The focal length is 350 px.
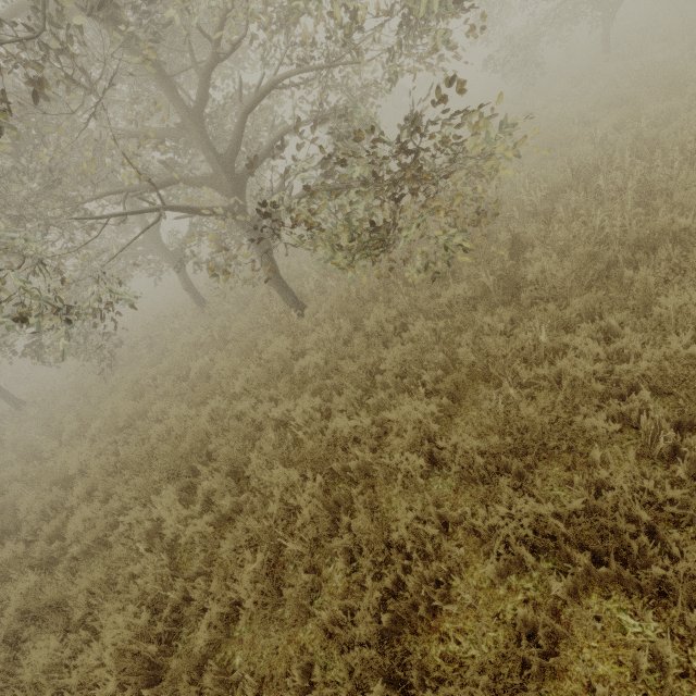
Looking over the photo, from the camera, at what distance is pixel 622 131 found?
769cm

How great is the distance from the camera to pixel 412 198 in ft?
15.5

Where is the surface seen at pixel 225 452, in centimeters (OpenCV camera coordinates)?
(-182, 156, 518)

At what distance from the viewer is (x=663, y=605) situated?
7.69ft

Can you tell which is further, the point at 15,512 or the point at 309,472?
the point at 15,512

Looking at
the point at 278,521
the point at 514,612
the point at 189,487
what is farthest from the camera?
the point at 189,487

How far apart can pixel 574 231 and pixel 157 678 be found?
24.6ft

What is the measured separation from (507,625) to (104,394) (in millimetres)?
11778

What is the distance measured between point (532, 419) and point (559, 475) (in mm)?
636

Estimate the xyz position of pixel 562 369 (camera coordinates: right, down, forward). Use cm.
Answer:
(217, 21, 352)

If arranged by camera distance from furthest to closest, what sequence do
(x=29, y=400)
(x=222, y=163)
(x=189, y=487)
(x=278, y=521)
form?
(x=29, y=400)
(x=222, y=163)
(x=189, y=487)
(x=278, y=521)

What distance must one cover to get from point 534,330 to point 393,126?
976 inches

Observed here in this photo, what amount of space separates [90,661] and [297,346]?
5.20 metres

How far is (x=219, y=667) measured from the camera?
3271 millimetres

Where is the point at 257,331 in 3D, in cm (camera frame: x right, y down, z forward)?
(-224, -42, 857)

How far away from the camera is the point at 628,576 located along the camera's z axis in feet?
7.81

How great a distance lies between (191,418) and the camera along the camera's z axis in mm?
7211

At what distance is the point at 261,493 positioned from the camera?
4.95m

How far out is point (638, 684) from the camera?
2.13 meters

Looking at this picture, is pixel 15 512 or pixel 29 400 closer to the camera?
pixel 15 512

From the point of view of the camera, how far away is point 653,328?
13.1ft

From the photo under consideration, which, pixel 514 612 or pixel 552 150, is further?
pixel 552 150

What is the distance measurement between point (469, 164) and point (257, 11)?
3.30 m
